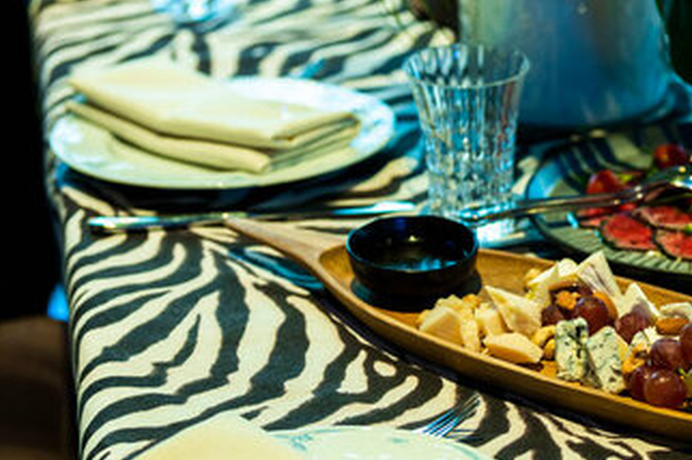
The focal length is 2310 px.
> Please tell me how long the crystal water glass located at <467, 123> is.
0.4 ft
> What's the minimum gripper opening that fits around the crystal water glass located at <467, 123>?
0.2 ft
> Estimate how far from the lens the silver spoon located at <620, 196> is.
5.5 ft
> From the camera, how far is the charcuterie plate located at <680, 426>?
4.5 ft
